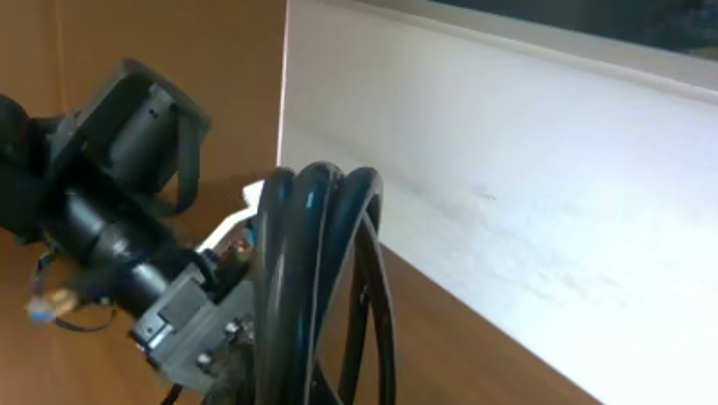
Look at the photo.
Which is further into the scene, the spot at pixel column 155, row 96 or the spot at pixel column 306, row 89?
spot at pixel column 306, row 89
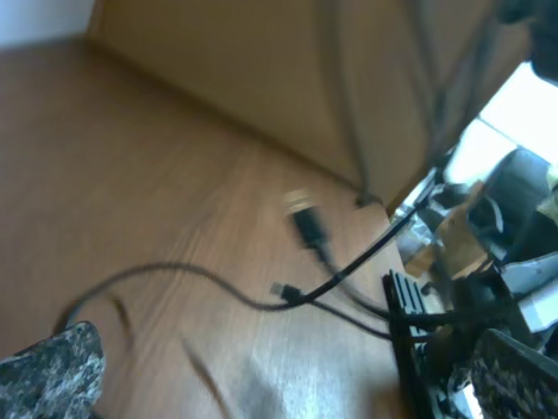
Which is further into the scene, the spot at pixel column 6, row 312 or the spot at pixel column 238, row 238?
spot at pixel column 238, row 238
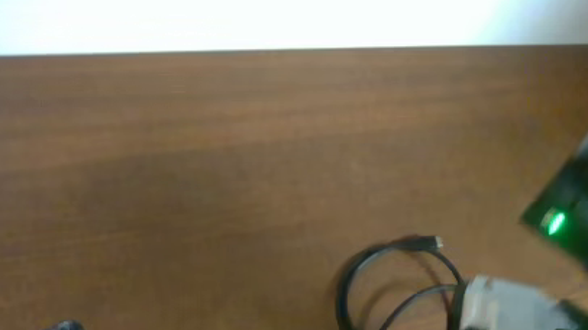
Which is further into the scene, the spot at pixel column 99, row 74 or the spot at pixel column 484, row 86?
spot at pixel column 484, row 86
